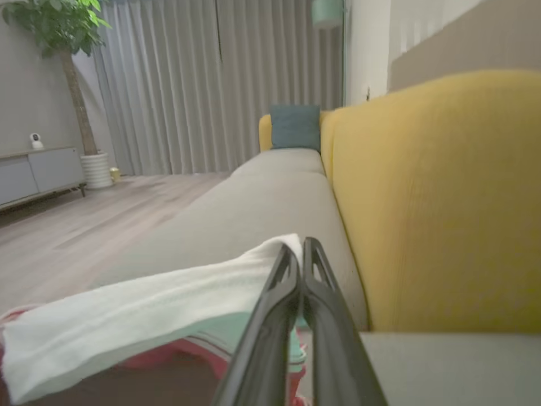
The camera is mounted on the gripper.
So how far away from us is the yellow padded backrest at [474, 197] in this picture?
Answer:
Maybe 0.33 m.
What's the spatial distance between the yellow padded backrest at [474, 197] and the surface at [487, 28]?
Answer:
Straight line: 0.59 m.
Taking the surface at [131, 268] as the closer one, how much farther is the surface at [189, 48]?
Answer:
The surface at [189, 48] is farther by 2.85 m.
